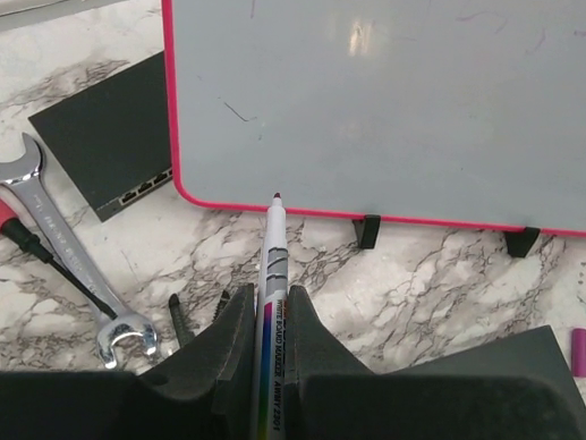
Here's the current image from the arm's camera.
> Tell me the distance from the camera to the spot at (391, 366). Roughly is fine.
34 centimeters.
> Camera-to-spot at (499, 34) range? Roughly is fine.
27 centimeters.
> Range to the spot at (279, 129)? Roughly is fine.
31 centimeters.
